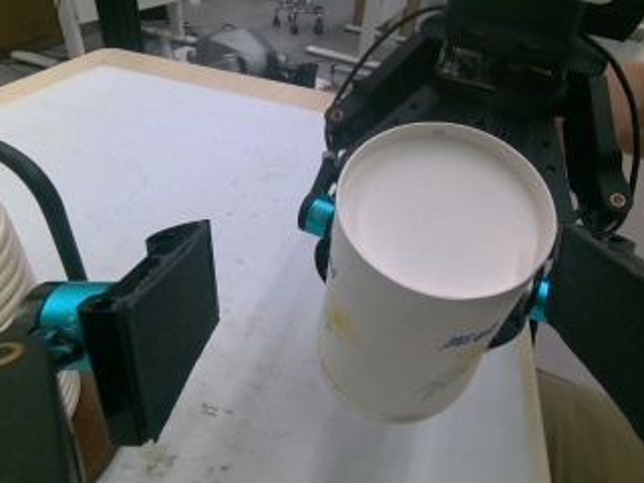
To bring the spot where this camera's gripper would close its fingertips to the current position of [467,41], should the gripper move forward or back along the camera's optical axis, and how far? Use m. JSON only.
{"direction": "forward", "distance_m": 0.042}

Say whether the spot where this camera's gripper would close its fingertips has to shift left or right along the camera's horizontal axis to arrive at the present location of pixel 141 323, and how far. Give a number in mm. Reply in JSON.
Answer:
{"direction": "left", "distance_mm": 44}

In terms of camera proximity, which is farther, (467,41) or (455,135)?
(467,41)

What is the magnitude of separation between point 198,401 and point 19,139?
321 mm

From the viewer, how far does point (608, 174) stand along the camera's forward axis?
15.5cm

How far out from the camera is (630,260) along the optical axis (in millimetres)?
76

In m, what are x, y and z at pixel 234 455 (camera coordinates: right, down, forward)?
(-0.041, 0.101, 0.206)

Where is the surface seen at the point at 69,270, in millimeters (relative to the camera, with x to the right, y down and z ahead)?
(-96, 11, 171)

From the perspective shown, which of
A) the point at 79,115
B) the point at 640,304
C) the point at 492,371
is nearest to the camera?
the point at 640,304

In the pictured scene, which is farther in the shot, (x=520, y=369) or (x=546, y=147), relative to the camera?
(x=520, y=369)

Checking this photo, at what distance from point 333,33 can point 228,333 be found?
3.21 metres

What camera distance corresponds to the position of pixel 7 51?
211.5 cm

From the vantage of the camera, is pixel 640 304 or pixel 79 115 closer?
pixel 640 304

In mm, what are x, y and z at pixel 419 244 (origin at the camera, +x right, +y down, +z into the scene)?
(20, 1, 90)

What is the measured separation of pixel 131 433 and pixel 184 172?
341 mm

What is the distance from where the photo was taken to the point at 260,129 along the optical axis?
46.6cm

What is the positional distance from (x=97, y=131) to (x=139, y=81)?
135 millimetres

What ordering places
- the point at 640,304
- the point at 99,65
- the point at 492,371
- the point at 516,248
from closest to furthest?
the point at 640,304 < the point at 516,248 < the point at 492,371 < the point at 99,65

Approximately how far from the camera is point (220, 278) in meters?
0.29

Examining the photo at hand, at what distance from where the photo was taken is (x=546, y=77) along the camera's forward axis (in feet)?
0.53

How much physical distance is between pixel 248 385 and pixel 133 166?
0.796 ft

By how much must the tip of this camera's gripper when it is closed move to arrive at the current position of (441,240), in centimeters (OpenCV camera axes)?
(1.0, -0.8, -2.3)

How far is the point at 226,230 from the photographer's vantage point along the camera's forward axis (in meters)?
0.33

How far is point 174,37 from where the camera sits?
8.129ft

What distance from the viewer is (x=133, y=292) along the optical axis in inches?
2.88

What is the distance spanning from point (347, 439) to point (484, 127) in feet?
0.53

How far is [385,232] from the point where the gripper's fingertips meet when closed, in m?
0.02
